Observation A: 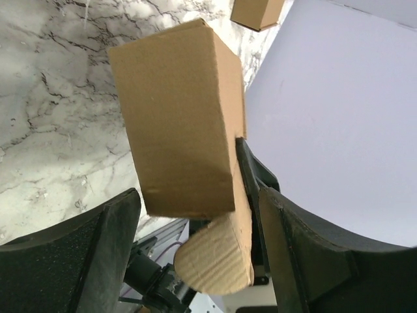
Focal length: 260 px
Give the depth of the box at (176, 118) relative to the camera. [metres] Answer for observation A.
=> 0.125 m
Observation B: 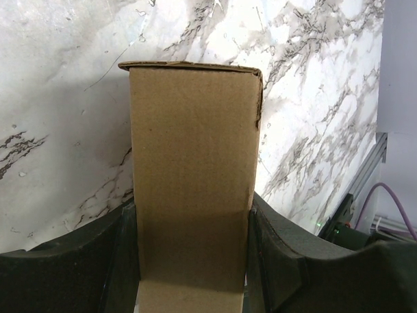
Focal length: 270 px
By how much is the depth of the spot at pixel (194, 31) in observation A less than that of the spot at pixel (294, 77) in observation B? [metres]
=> 0.186 m
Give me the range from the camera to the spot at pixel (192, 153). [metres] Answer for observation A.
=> 0.130 m
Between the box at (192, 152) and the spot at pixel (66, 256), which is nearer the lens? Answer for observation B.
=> the spot at pixel (66, 256)
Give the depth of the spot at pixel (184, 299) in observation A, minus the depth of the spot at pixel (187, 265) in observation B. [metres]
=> 0.340 m
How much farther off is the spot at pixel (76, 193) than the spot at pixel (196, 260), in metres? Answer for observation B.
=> 0.033 m
